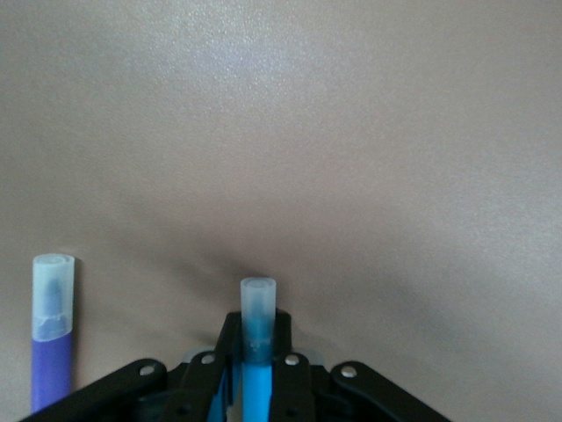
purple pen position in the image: [51, 343]
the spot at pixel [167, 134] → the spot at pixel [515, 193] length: 15 centimeters
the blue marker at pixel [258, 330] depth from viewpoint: 14 centimeters
